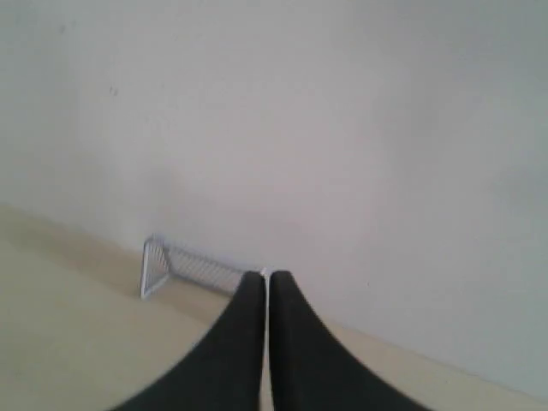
**depth of point <197, 367>**
71 mm.

**Is point <376, 167> out past 430 mm from the camera? Write 1 for yes and 0 for no.**
1

**What's the spatial distance between point <388, 230> and point <97, 185>?**
502 mm.

**How much farther from the camera is point <139, 15> than point <409, 14>?**
121 mm.

**Distance from camera to point <467, 247>: does it exceed 260 mm? Write 1 for yes and 0 for no.**
1

